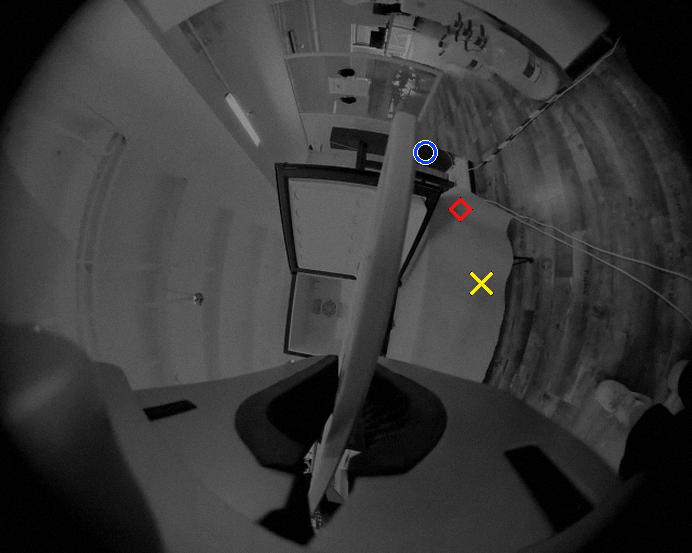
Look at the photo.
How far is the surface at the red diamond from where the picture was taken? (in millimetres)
468 mm
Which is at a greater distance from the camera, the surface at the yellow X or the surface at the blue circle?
the surface at the blue circle
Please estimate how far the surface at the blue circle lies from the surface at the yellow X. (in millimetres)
1595 mm
